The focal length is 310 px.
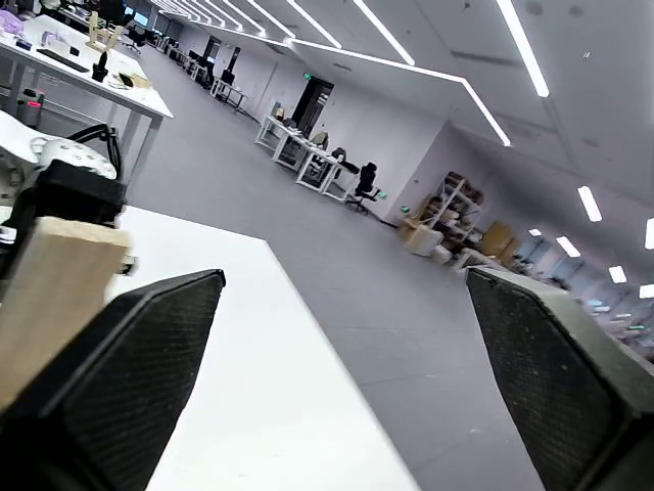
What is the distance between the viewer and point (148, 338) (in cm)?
6.4

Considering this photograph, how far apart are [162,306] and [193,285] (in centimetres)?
1.4

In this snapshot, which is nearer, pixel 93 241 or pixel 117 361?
pixel 117 361

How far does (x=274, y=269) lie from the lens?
0.760 metres

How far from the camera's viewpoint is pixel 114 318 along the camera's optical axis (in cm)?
6.1

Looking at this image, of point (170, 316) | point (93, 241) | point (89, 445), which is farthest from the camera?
point (93, 241)

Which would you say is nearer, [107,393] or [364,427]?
[107,393]

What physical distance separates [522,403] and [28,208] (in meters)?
0.307

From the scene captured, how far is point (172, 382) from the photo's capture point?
0.240 feet

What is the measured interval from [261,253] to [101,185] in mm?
567

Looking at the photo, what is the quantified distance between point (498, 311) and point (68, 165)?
0.959ft

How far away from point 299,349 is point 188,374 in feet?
1.586

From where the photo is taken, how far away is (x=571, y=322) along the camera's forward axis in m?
0.060

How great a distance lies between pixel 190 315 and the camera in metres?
0.081

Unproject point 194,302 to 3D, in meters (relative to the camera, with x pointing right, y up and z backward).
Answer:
(-0.039, -0.011, -0.083)

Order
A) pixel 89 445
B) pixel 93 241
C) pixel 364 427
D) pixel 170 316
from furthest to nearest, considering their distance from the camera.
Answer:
pixel 364 427 → pixel 93 241 → pixel 170 316 → pixel 89 445

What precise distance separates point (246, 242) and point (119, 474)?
790 millimetres

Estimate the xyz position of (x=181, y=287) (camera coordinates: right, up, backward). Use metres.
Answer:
(-0.039, -0.007, -0.077)

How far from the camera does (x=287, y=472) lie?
13.80 inches

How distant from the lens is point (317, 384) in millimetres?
496

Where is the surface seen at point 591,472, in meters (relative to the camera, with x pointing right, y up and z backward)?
(0.045, -0.037, -0.054)

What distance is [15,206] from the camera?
21.9cm
